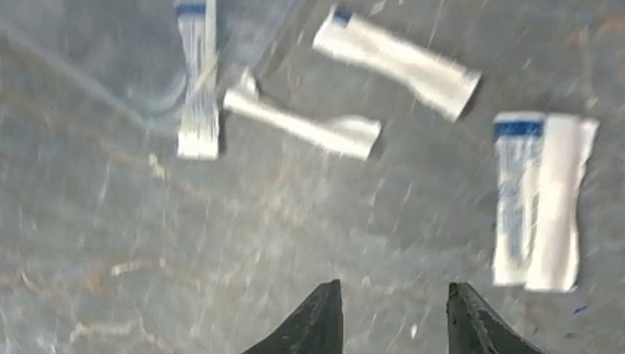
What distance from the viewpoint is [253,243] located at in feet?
1.124

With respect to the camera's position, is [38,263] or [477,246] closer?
[477,246]

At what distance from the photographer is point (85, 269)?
371 mm

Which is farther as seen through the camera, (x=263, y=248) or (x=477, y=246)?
(x=263, y=248)

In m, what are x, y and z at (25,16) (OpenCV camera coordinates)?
(-0.159, -0.089, 0.388)

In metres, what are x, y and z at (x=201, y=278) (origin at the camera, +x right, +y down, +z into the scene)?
(-0.058, 0.055, 0.350)

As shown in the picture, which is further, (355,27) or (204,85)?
(204,85)

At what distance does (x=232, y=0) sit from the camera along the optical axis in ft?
1.153

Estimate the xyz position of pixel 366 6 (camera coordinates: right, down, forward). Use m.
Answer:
(0.029, -0.087, 0.330)

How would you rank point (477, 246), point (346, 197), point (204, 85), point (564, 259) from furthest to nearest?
point (204, 85), point (346, 197), point (477, 246), point (564, 259)

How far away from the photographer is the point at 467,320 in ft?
0.371

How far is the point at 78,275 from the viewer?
372 mm

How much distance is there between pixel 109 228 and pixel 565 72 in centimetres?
25.7

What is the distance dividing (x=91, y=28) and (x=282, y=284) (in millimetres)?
177

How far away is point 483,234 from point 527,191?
1.22 inches

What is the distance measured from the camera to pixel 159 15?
1.194 feet

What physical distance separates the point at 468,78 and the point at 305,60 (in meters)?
0.086

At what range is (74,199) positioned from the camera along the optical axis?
0.375 metres

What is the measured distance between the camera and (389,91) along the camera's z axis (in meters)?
0.325

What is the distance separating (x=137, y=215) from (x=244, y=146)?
0.072 metres

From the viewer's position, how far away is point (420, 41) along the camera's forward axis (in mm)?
321

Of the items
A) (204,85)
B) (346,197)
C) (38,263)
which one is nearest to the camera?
(346,197)

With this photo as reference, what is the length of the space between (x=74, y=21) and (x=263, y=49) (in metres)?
0.112
